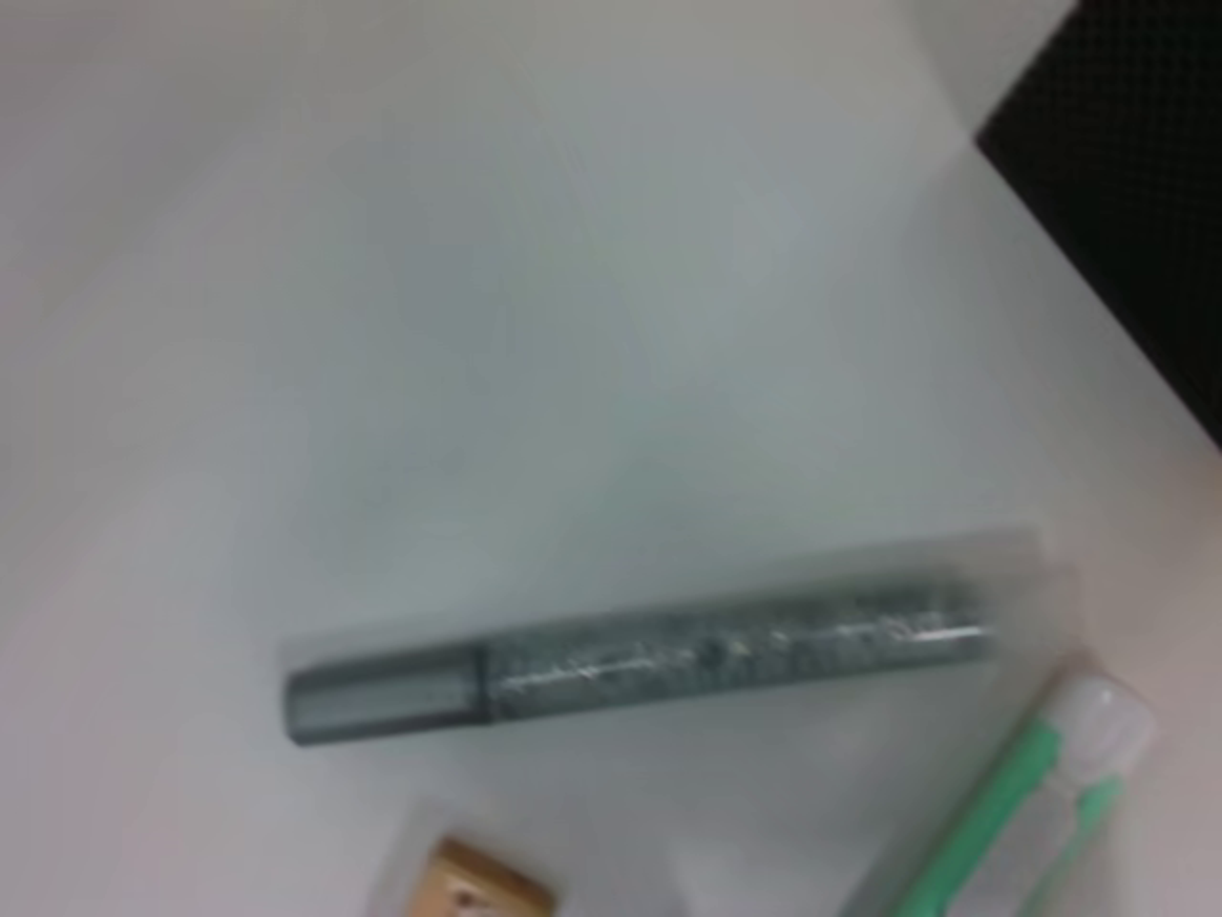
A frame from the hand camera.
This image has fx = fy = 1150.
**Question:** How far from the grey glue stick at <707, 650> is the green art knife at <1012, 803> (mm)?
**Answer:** Around 53 mm.

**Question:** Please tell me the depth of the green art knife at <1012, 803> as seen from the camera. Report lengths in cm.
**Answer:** About 18.3 cm from the camera.

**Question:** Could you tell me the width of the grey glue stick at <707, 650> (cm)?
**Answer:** Best guess: 1.5 cm.

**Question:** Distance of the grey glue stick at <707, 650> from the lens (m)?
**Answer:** Somewhere near 0.187 m.

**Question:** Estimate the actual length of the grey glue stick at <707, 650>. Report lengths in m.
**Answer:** It measures roughly 0.116 m.

